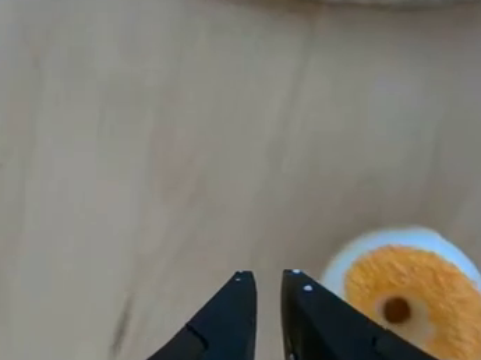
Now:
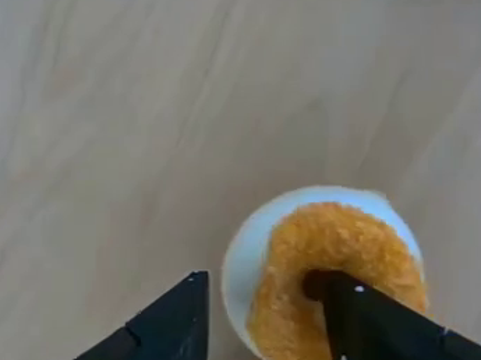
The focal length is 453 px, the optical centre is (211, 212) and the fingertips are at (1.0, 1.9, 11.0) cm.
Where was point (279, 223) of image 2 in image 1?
[348, 269]
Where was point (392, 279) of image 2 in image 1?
[450, 296]
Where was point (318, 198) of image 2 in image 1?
[376, 244]
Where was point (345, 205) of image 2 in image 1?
[397, 245]
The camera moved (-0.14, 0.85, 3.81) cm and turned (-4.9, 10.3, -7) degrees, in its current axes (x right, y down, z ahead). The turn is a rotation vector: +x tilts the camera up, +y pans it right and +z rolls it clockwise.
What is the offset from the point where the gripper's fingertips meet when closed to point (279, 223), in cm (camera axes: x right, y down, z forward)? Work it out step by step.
Same point in image 1: (348, 269)
Lens distortion: small
Corrected for the turn = (348, 269) rotated by (4.9, -10.3, 7) degrees = (257, 239)
Disparity in x = 257 - 279 = -22 px
Pixels from centre = 257 - 211 = 46 px
Depth = (focal length * move right - pixels from centre * move ahead) / disparity = (453 * (-0.14) - 46 * 3.81) / (-22) = (-63.42 - 175.26) / (-22) = -238.68 / (-22) = 10.8 cm
Right of the camera = (x - centre x) * depth / focal length = (279 - 211) * 10.8 / 453 = 1.6 cm
Down from the camera = (y - centre y) * depth / focal length = (223 - 212) * 10.8 / 453 = 0.3 cm
Offset = (right, down, depth) - fingertips = (1.6, 0.3, 10.8) - (1.0, 1.9, 11.0) = (0.6, -1.6, -0.2) cm
Between the fingers? maybe
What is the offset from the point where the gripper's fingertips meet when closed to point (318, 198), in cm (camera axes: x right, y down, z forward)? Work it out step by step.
Same point in image 1: (376, 244)
Lens distortion: small
Corrected for the turn = (376, 244) rotated by (4.9, -10.3, 7) degrees = (286, 219)
Disparity in x = 286 - 318 = -32 px
Pixels from centre = 286 - 211 = 75 px
Depth = (focal length * move right - pixels from centre * move ahead) / disparity = (453 * (-0.14) - 75 * 3.81) / (-32) = (-63.42 - 285.75) / (-32) = -349.17 / (-32) = 10.9 cm
Right of the camera = (x - centre x) * depth / focal length = (318 - 211) * 10.9 / 453 = 2.6 cm
Down from the camera = (y - centre y) * depth / focal length = (198 - 212) * 10.9 / 453 = -0.3 cm
Offset = (right, down, depth) - fingertips = (2.6, -0.3, 10.9) - (1.0, 1.9, 11.0) = (1.6, -2.2, -0.1) cm
Between the fingers? no
